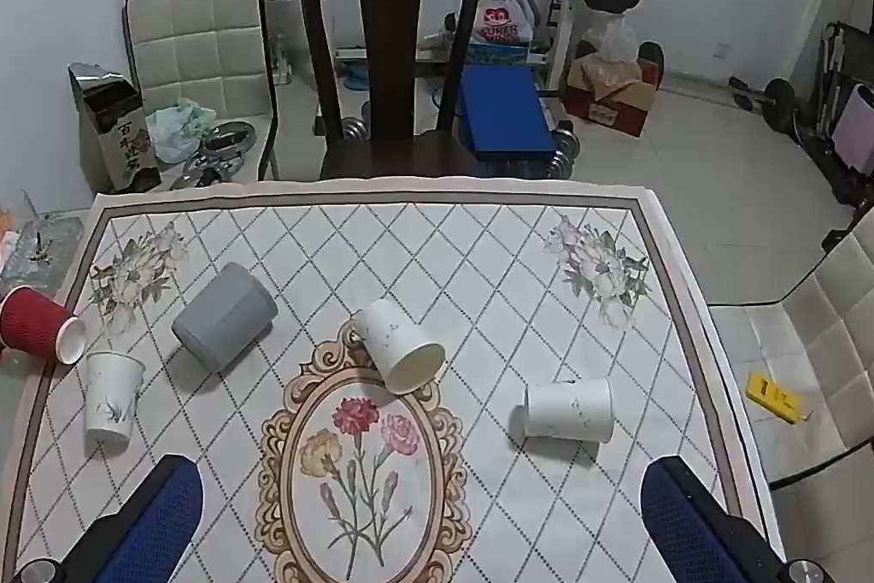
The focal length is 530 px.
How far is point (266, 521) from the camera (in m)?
0.48
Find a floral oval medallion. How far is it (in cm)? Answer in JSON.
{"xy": [364, 498], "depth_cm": 50.2}
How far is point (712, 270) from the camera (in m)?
1.68
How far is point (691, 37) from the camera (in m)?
2.23
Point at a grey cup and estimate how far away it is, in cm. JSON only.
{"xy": [225, 316], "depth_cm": 54.1}
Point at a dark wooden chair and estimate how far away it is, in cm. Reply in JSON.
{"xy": [390, 54], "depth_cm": 119.2}
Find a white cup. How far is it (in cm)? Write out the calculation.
Location: (401, 346)
Edges: (377, 300), (425, 385)
Span in pixels = sqrt((425 - 377)^2 + (385 - 300)^2) = 98 px
Real span ≈ 10.6 cm
Depth = focal length * real span / span in pixels = 530 * 10.6 / 98 = 57.3 cm
